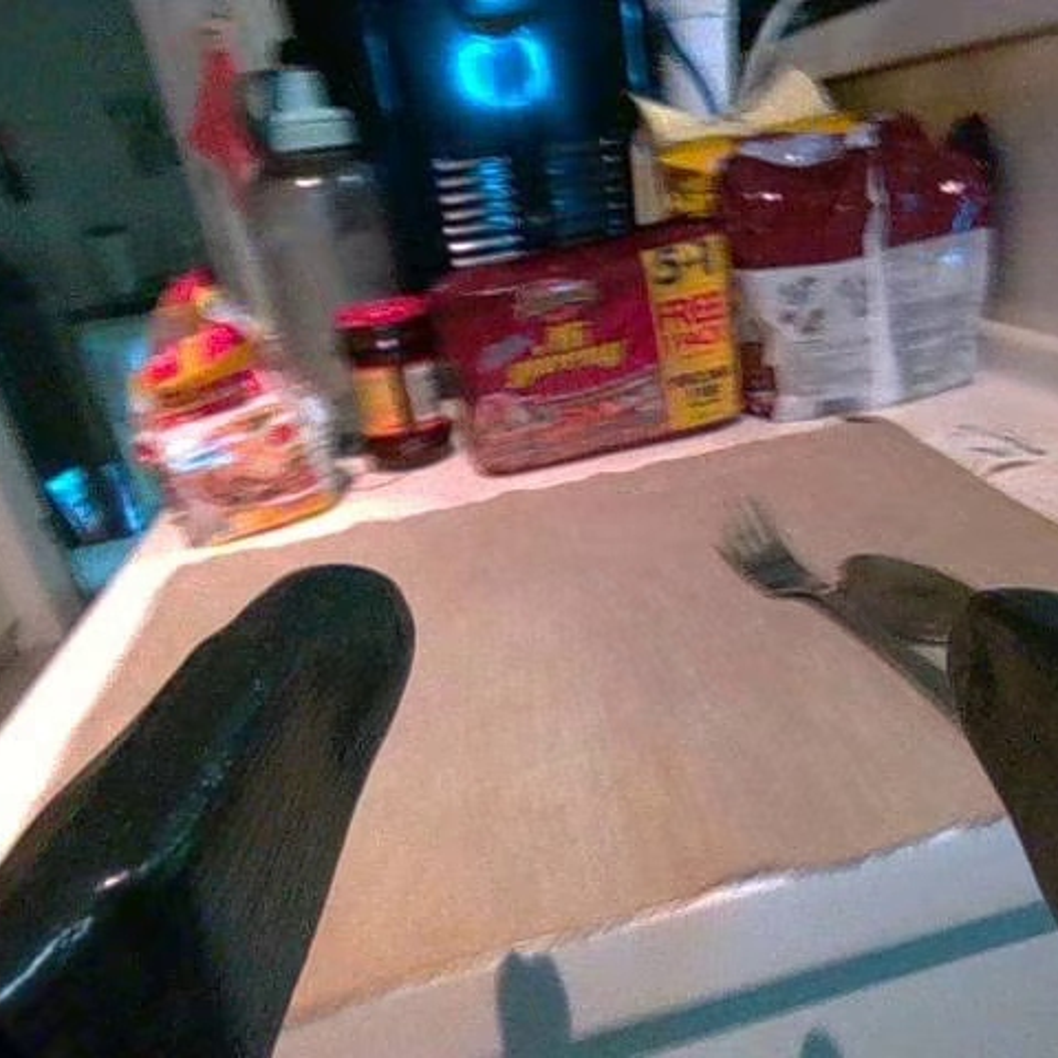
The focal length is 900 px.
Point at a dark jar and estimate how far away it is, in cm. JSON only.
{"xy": [386, 340], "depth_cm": 56.5}
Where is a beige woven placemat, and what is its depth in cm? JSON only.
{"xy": [631, 732], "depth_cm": 30.0}
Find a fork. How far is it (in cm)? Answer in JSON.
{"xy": [754, 549], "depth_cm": 40.9}
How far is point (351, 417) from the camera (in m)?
0.62
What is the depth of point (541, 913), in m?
0.23
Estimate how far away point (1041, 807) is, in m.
0.09
